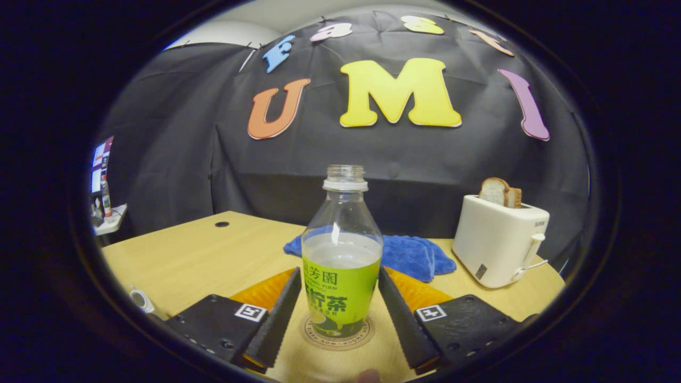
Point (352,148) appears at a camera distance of 0.460 m.
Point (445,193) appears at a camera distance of 0.369 m.
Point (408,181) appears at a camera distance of 0.402 m.
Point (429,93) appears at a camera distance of 0.347 m.
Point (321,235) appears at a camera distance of 0.104 m.
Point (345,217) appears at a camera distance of 0.107 m.
